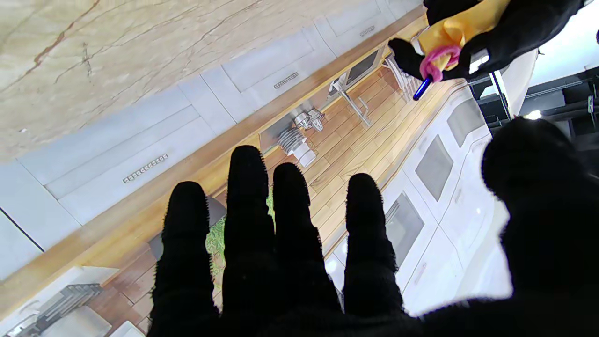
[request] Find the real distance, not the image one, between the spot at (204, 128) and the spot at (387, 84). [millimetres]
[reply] Estimated: 548 millimetres.
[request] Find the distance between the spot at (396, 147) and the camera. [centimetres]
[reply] 72.5 centimetres from the camera.
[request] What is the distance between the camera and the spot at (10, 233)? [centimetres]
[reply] Its depth is about 33.1 centimetres.
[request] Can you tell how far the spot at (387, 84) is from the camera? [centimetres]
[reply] 76.1 centimetres.
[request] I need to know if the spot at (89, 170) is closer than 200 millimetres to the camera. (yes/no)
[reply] no
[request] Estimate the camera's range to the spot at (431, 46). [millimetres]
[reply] It's 209 millimetres away.
